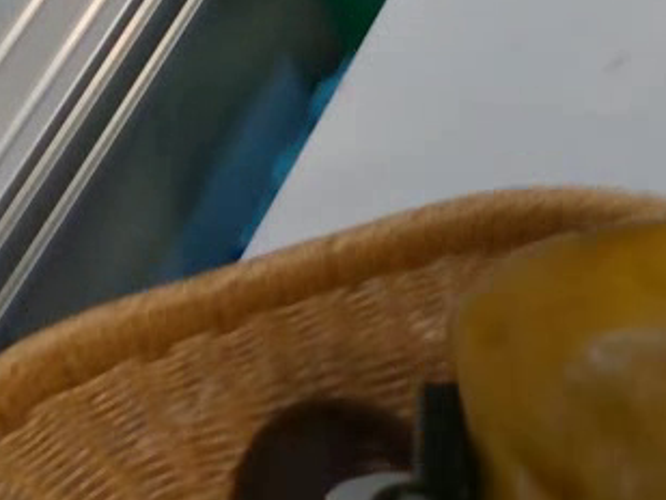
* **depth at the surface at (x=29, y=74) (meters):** 0.56
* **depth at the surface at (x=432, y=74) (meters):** 0.55
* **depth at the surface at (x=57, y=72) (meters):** 0.57
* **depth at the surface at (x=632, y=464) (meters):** 0.15
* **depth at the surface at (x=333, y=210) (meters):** 0.53
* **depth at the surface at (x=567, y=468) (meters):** 0.15
